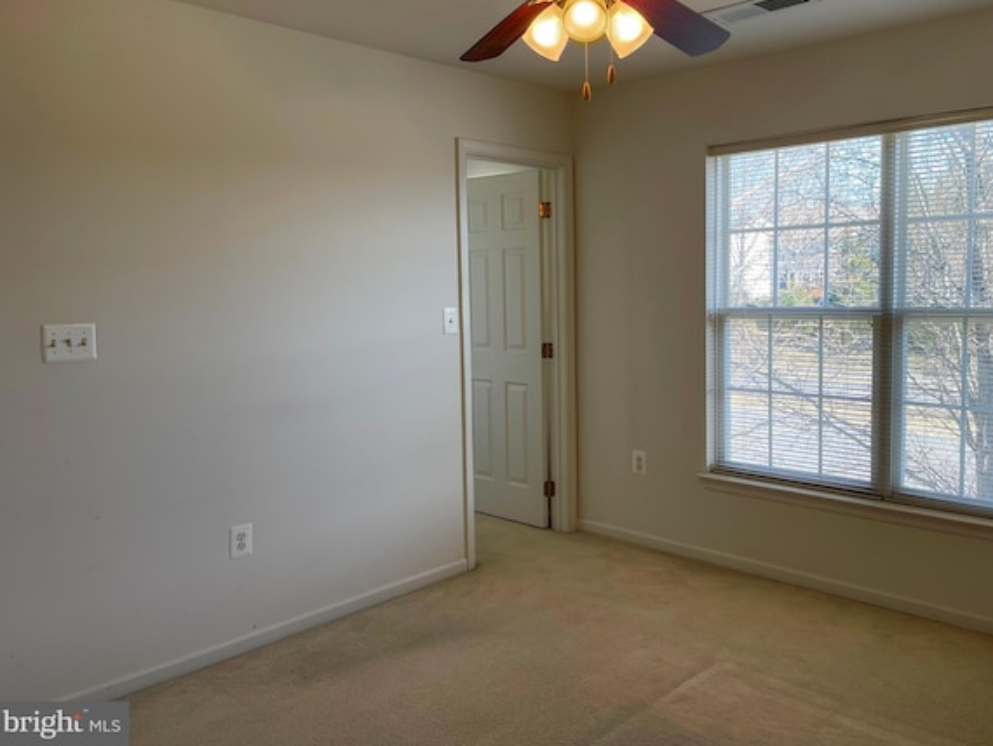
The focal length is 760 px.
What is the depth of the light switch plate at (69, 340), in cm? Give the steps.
Endpoints: (41, 342), (96, 342)
Real size ≈ 17.6 cm
Apparent size = 96 - 41 = 55 px
Distance = focal length * real size / apparent size = 760 * 17.6 / 55 = 243.2 cm
